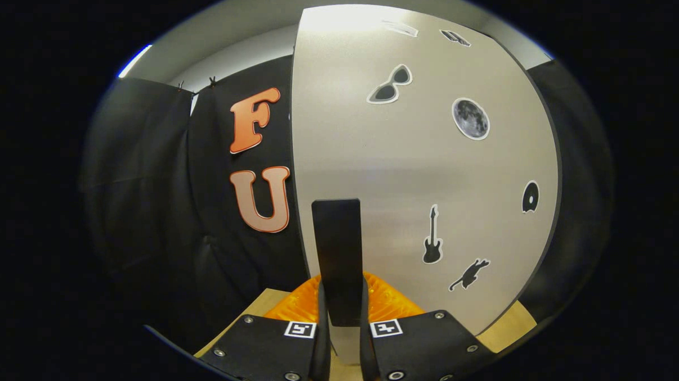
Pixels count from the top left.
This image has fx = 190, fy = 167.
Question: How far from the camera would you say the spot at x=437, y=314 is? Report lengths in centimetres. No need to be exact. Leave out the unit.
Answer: 6

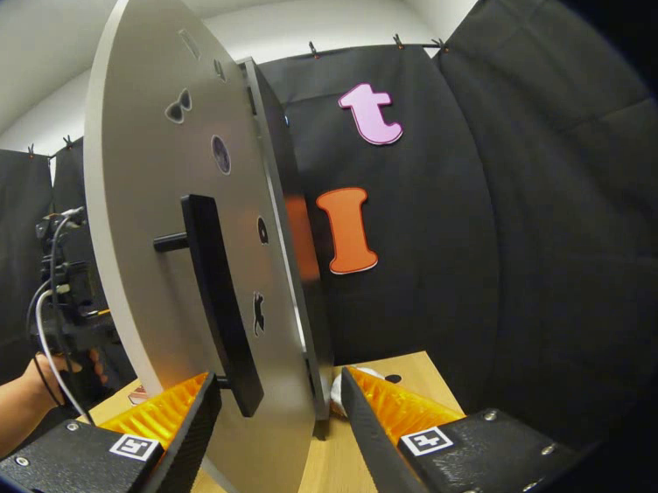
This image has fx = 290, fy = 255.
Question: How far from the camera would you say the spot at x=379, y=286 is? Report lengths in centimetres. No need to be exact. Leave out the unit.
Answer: 77

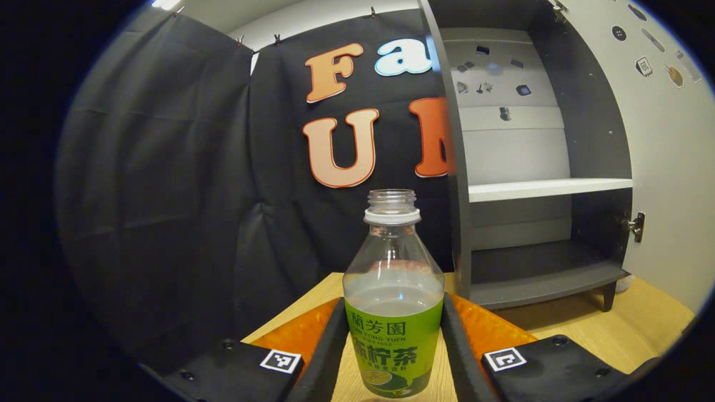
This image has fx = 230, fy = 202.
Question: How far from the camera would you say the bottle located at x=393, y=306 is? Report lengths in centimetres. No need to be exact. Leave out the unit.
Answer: 10

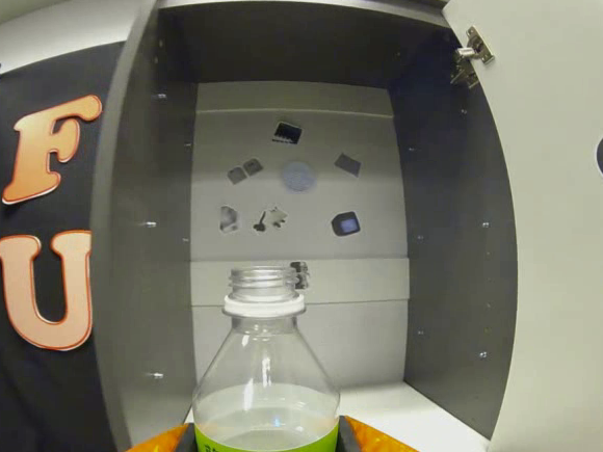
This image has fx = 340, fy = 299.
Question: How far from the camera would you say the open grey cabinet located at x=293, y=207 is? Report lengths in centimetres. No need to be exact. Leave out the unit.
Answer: 53

